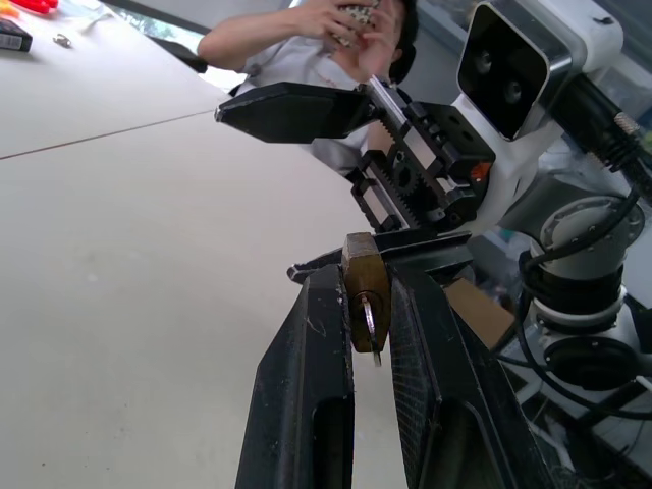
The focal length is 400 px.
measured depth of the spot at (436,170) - 16cm
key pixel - (369,324)
